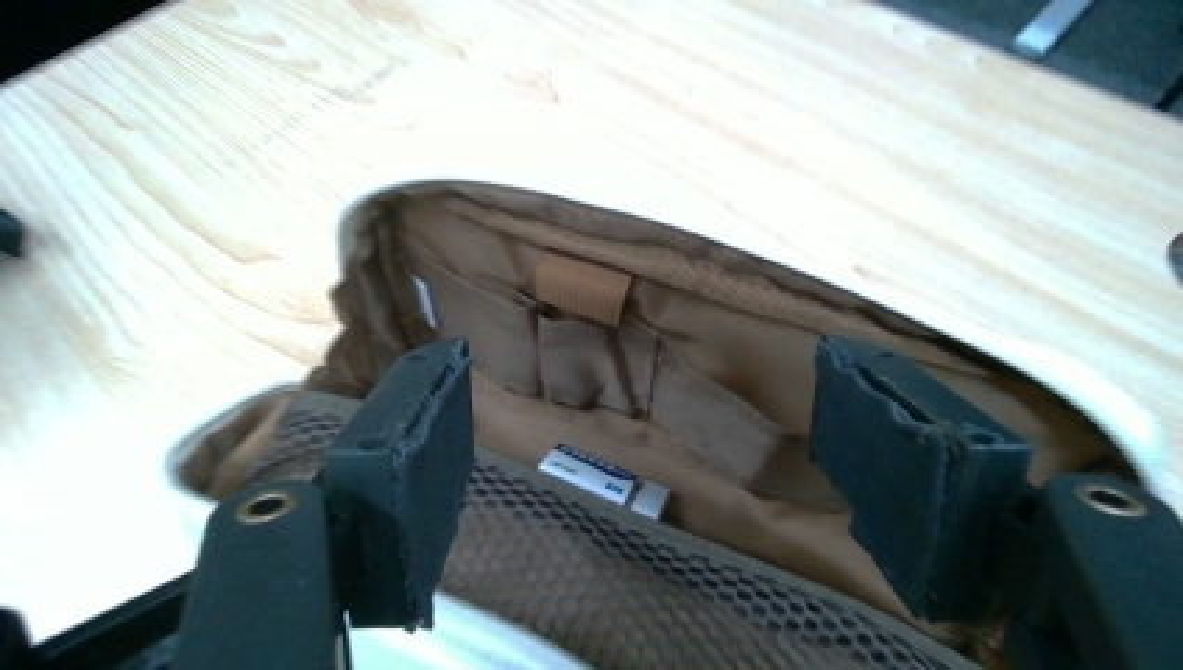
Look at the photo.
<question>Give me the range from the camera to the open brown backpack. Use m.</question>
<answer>0.174 m.</answer>
